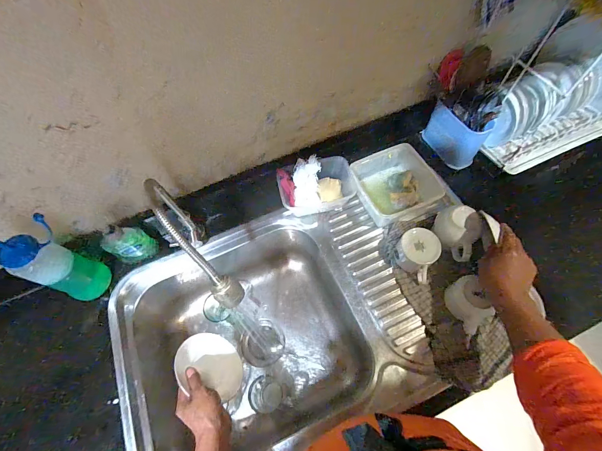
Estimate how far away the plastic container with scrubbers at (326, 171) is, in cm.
72.8
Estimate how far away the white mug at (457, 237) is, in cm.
62.2
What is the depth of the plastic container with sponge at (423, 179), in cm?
71.3
